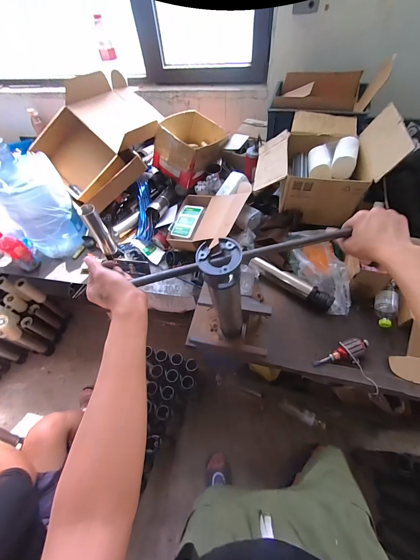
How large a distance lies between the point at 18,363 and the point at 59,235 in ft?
3.35

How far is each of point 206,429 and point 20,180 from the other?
145.1 centimetres

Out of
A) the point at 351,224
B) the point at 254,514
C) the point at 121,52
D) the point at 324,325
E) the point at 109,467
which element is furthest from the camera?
the point at 121,52

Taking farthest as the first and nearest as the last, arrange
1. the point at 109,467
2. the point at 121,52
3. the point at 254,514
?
the point at 121,52 > the point at 254,514 > the point at 109,467

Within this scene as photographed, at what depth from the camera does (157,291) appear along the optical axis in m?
1.09

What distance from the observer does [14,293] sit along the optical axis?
1.41 metres

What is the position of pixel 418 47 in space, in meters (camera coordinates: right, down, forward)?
(0.972, -1.083, 1.159)

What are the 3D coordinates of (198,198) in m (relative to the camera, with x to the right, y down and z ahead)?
(-0.055, -0.387, 1.174)

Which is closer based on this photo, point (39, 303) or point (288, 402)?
point (288, 402)

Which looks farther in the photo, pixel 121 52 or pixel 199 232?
pixel 121 52

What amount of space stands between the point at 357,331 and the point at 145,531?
4.259ft

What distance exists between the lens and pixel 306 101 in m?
1.03

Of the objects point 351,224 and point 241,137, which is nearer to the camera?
point 351,224

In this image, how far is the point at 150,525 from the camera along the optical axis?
115.1 centimetres

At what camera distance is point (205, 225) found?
1040 millimetres

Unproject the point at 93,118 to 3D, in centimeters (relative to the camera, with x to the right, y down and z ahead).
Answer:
(-56.5, -78.0, 120.1)

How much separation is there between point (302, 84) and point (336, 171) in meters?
0.58

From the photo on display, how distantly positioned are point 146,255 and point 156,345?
0.72m

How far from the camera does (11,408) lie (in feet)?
4.81

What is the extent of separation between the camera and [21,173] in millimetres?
1018

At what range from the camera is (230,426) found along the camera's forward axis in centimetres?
132.9

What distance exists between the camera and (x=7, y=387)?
4.983 feet

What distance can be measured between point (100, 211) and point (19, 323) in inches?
32.68
